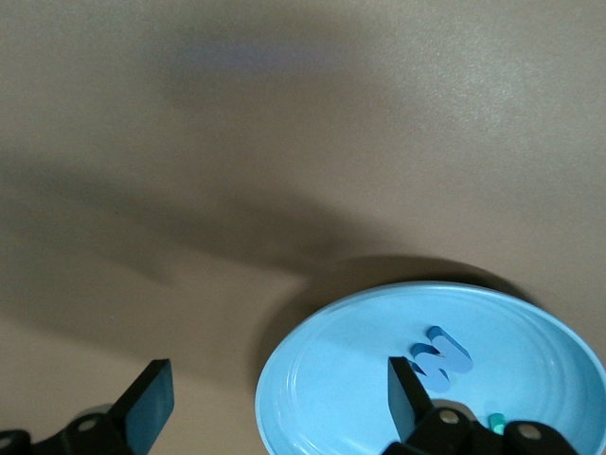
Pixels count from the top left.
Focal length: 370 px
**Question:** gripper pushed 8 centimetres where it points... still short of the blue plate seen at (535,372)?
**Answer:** no

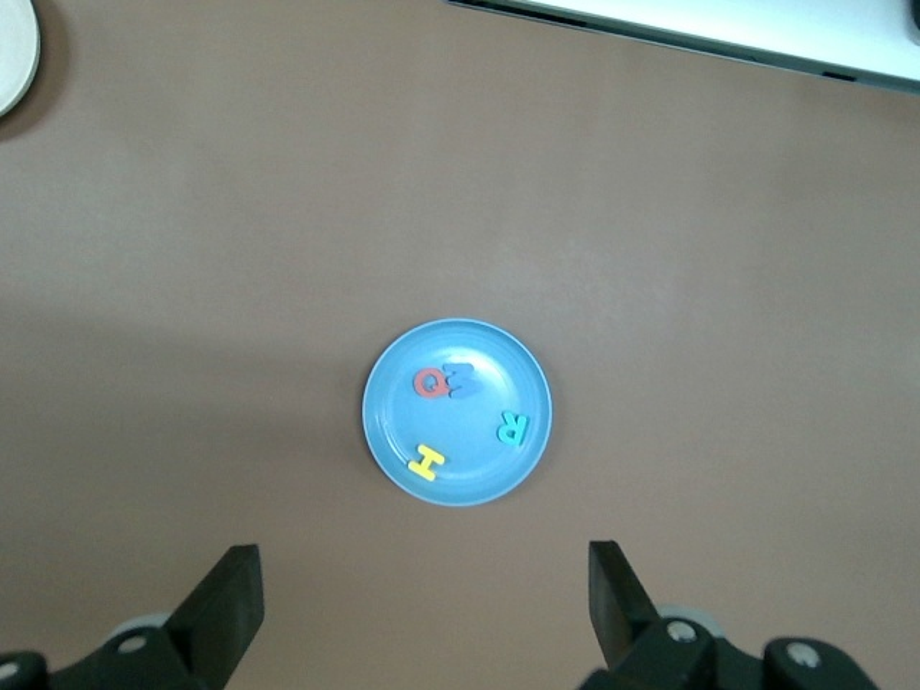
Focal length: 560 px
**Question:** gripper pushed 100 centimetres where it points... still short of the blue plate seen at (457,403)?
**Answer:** no

